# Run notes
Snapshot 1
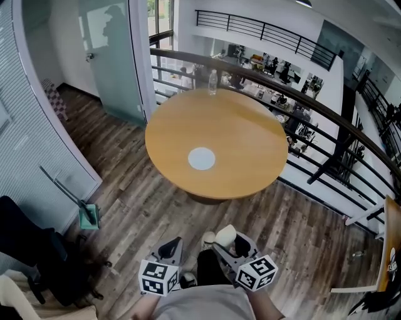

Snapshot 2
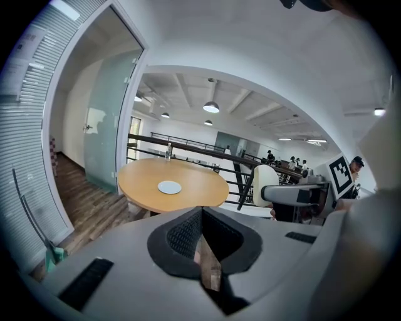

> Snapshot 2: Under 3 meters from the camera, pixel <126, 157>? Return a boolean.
True
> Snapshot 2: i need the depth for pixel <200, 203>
0.52 meters
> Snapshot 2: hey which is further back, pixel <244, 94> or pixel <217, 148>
Pixel <217, 148>
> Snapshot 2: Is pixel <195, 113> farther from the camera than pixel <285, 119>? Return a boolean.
True
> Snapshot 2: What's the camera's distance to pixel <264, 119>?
5.19 meters
